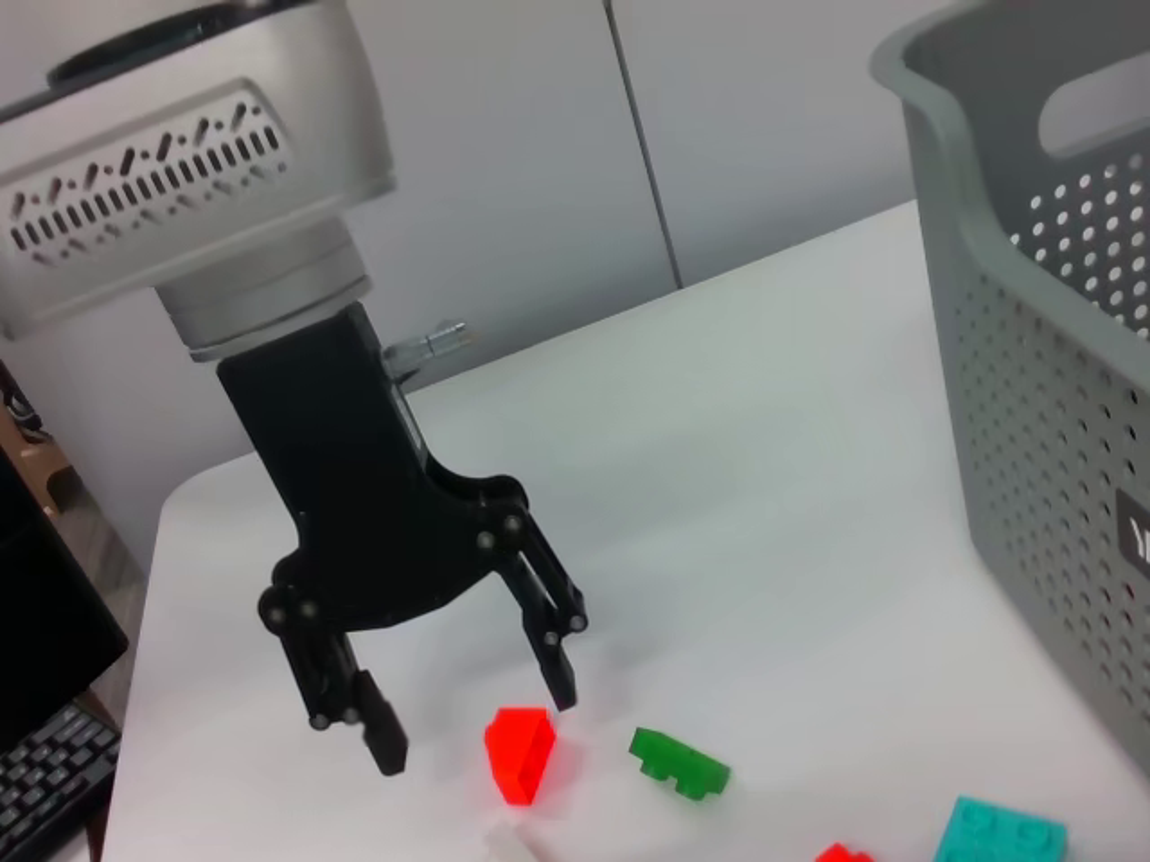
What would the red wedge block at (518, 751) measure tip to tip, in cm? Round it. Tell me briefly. 4 centimetres.
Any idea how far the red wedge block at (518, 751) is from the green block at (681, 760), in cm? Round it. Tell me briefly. Straight line: 6 centimetres.
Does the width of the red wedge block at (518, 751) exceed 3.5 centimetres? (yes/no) No.
